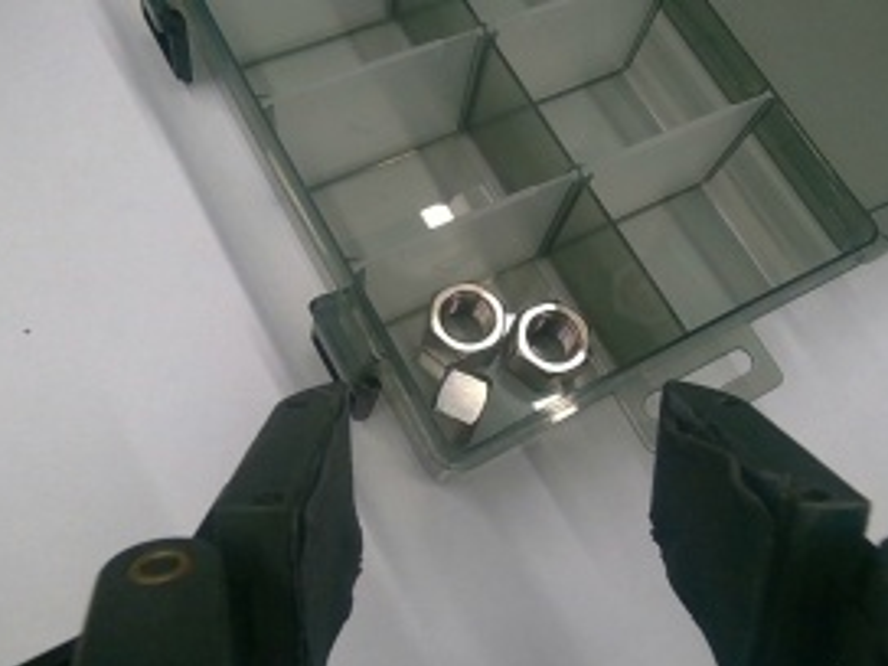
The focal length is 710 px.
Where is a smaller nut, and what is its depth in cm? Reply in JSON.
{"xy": [461, 399], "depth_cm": 17.4}
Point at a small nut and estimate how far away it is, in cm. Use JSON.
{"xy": [546, 354], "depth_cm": 20.0}
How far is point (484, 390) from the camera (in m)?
0.17
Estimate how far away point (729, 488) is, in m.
0.08
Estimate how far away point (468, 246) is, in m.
0.18
